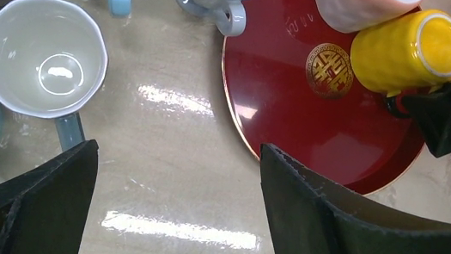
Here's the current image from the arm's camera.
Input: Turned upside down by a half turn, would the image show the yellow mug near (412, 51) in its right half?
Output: no
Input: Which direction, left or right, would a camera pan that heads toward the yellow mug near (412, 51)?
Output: right
